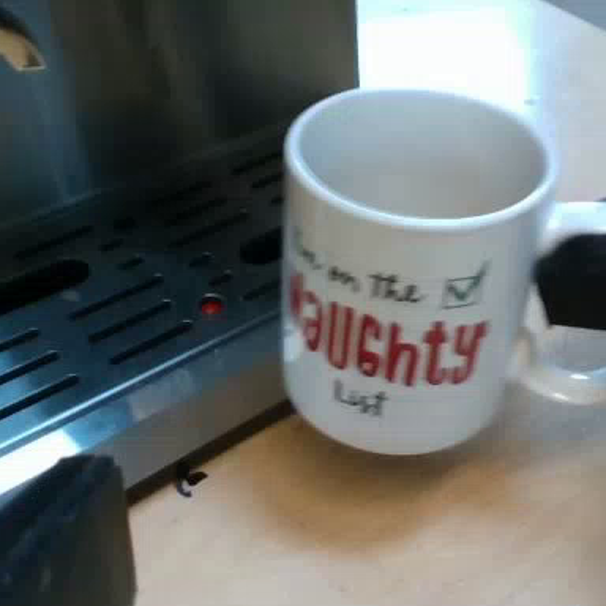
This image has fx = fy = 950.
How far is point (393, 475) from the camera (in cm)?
40.2
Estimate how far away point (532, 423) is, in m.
0.43
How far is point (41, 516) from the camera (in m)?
0.10
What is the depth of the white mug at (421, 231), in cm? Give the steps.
Actual span ≈ 12.0 cm
Endpoints: (293, 402), (512, 113)
Span in the image = √((512 − 293)² + (402 − 113)²) = 363 px
Depth = focal length × actual span / span in the image = 950 × 12.0 / 363 = 31.4 cm
